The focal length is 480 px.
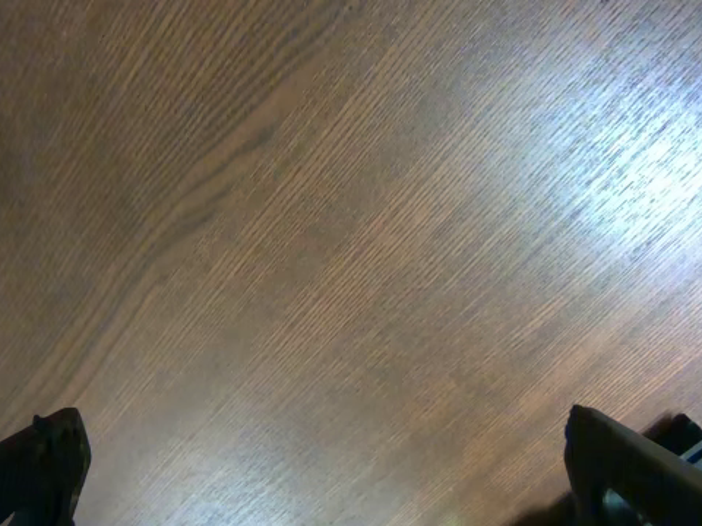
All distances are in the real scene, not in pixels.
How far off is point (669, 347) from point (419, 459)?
0.170 metres

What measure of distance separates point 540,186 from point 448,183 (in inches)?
1.91

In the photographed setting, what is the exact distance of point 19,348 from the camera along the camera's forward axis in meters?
0.257

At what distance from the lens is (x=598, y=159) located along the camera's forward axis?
0.821 ft

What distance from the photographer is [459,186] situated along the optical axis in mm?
248

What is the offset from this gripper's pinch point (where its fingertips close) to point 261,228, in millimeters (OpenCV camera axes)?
(-40, -52, 150)

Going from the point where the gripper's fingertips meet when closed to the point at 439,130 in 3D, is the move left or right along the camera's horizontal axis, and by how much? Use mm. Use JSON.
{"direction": "right", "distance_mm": 50}

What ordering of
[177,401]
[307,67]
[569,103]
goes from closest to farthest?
[307,67]
[569,103]
[177,401]

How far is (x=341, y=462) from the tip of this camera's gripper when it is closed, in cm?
24.0

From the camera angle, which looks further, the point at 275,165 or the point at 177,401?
the point at 177,401

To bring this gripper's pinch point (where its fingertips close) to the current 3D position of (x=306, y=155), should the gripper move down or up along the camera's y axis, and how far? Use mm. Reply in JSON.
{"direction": "up", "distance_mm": 87}

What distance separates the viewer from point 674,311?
293mm

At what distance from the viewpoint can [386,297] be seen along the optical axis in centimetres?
26.9

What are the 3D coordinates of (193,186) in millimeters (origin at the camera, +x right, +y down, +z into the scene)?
(-79, -39, 232)

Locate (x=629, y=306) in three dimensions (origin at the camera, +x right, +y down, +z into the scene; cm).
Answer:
(16.2, 2.5, 28.8)

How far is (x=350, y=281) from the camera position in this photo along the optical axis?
0.860 ft

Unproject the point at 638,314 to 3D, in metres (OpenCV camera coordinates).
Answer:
(0.168, 0.031, 0.291)

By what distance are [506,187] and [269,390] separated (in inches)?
6.99

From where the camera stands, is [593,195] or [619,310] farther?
[619,310]

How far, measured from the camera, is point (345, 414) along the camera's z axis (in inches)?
11.74

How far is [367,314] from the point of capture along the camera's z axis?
272 mm

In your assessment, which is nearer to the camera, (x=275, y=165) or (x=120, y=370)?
(x=275, y=165)

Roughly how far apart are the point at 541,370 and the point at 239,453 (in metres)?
0.198

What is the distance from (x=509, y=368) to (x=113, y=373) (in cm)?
23.8

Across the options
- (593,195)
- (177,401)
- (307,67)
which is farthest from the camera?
(177,401)

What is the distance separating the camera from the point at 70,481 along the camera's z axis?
88 mm

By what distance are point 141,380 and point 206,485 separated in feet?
0.302
